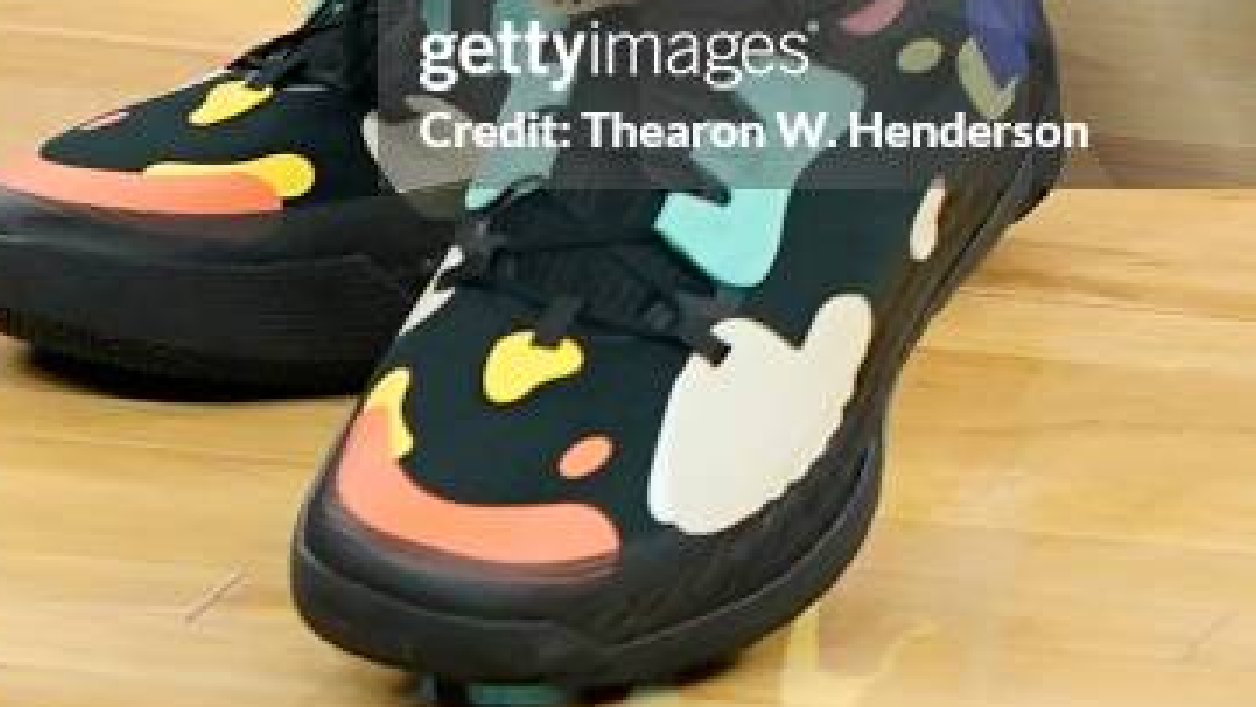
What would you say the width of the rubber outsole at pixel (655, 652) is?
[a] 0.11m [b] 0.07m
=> [a] 0.11m
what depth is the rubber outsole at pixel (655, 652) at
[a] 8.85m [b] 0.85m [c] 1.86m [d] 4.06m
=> [c] 1.86m
